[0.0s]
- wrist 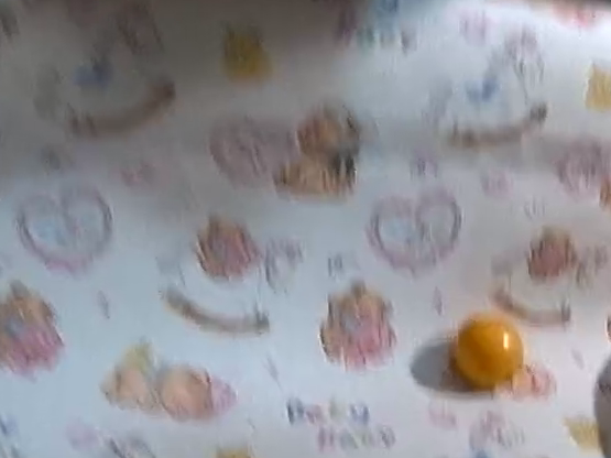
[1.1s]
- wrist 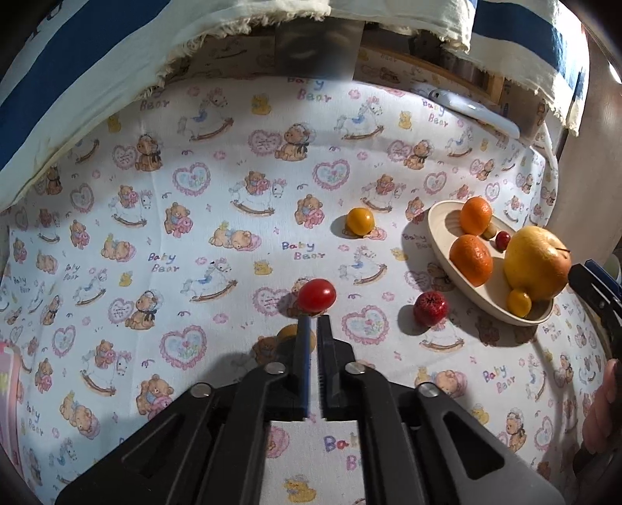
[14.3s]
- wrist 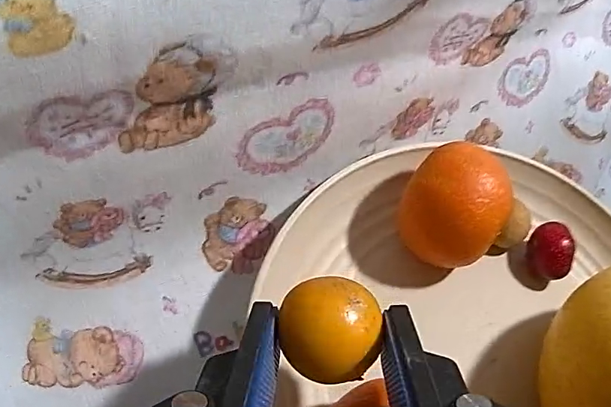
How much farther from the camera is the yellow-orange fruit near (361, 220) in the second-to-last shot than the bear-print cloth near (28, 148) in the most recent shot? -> 12.7 centimetres
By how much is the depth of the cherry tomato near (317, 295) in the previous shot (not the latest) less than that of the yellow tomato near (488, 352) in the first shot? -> 9.6 centimetres
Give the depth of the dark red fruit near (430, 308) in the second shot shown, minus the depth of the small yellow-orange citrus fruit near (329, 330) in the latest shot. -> 5.1 centimetres
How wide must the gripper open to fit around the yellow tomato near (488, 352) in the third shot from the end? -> 3.1 centimetres
